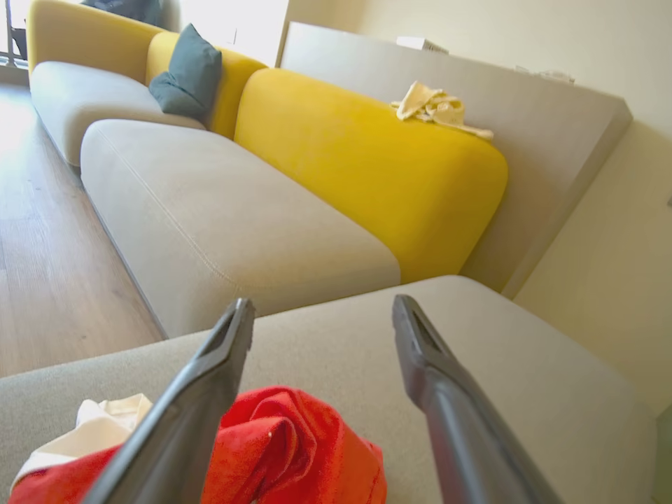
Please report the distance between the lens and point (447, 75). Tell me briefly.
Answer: The z-distance from the camera to point (447, 75) is 1.044 metres.
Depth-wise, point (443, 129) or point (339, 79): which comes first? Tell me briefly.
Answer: The nearer to the camera, of point (443, 129) and point (339, 79), is point (443, 129).
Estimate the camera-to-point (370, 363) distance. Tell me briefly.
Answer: From the viewpoint of this photo, point (370, 363) is 0.465 metres away.
